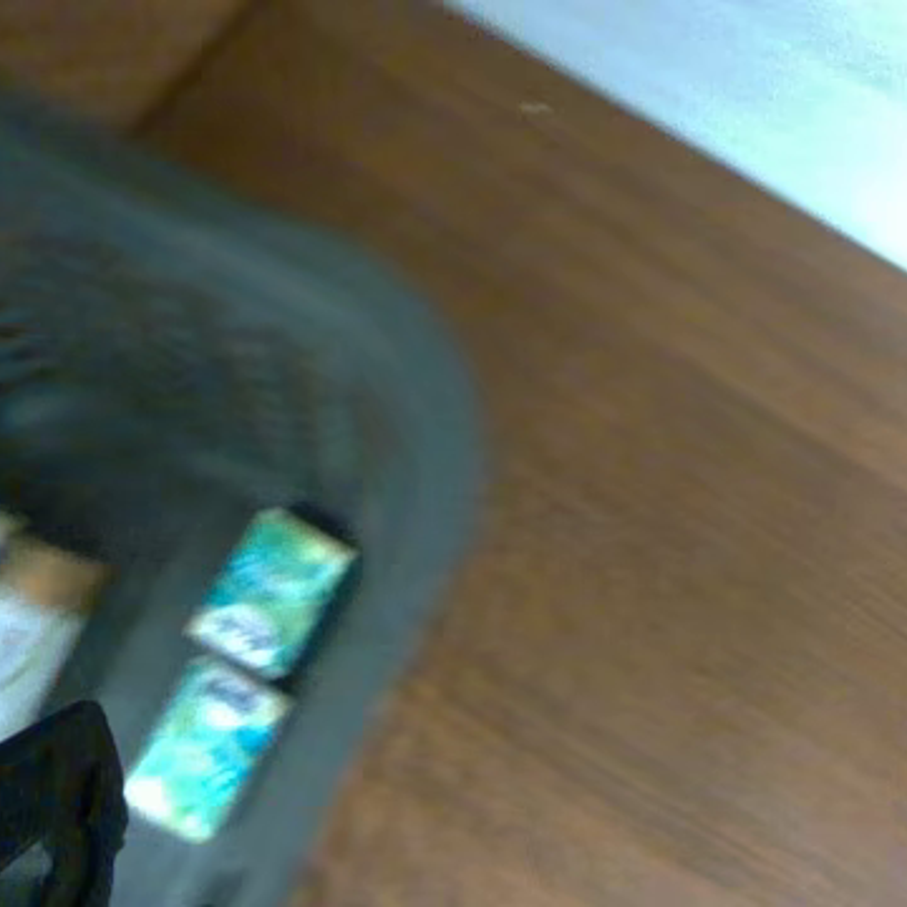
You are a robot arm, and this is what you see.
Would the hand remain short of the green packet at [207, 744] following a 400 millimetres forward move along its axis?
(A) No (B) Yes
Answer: (A) No
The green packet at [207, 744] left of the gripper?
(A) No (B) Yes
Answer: (B) Yes
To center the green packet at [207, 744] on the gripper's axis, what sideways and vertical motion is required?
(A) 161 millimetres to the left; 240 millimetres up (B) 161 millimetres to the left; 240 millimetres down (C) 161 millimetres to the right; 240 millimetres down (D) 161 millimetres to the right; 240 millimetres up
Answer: (B) 161 millimetres to the left; 240 millimetres down
